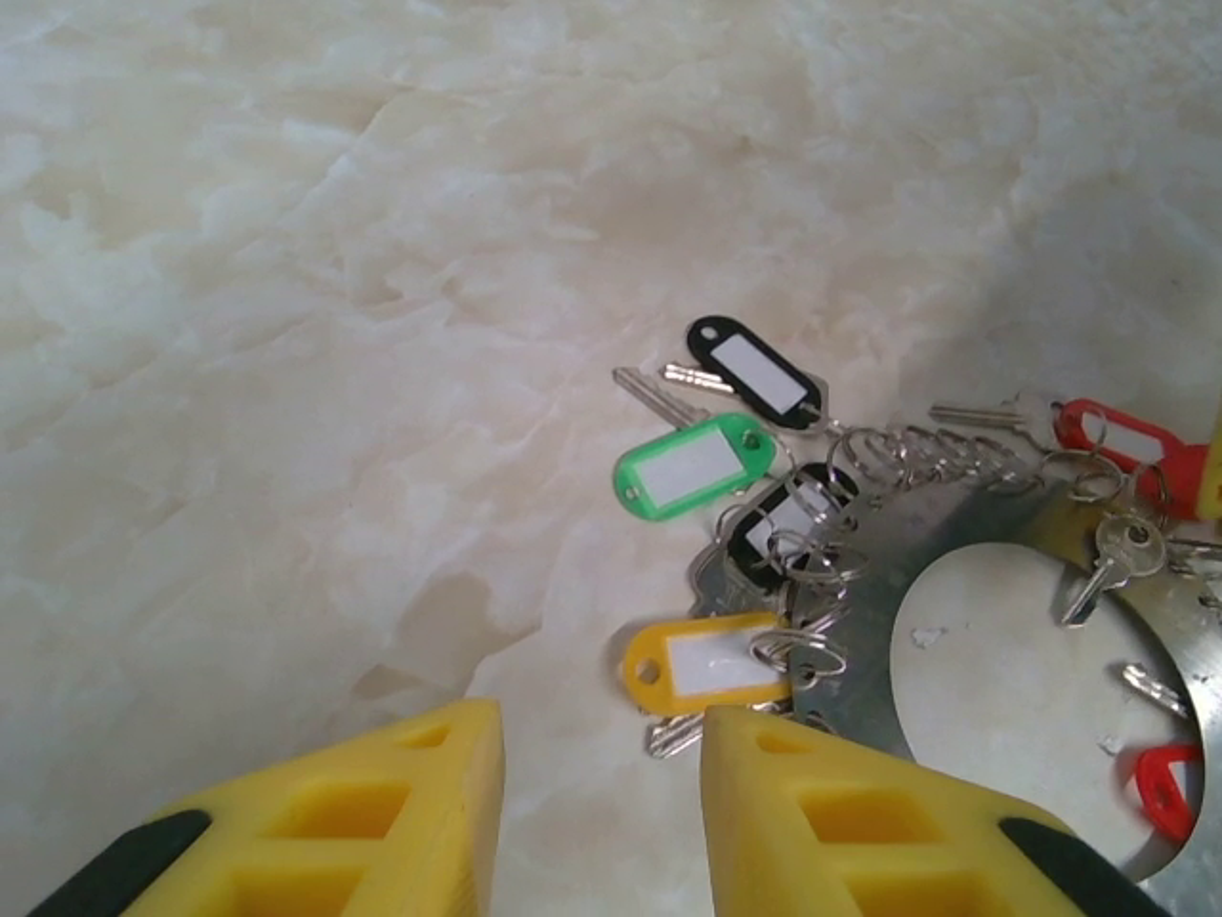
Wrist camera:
* **camera range to the yellow tag near (703, 661):** 18.8 centimeters
* **width across the green tag near (692, 465):** 2.3 centimeters
* **sensor-to-black tag near (755, 367) distance:** 23.4 centimeters
